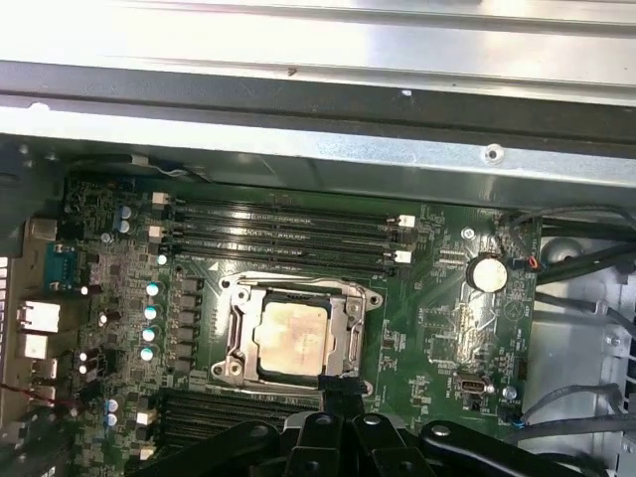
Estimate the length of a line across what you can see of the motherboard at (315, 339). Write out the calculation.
Physical span: about 28.7 cm
Edge pixels: (80, 324), (526, 354)
Span in pixels = sqrt((526 - 80)^2 + (354 - 324)^2) = 447 px
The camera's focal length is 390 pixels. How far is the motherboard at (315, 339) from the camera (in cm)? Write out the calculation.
Distance from the camera = focal length * physical span / span in pixels = 390 * 28.7 / 447 = 25.0 cm
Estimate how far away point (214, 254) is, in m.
0.253
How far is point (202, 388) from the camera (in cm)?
25.6
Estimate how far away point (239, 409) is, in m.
0.251
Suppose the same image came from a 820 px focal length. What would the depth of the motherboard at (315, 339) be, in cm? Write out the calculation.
Distance from the camera = focal length * physical span / span in pixels = 820 * 28.7 / 447 = 52.6 cm
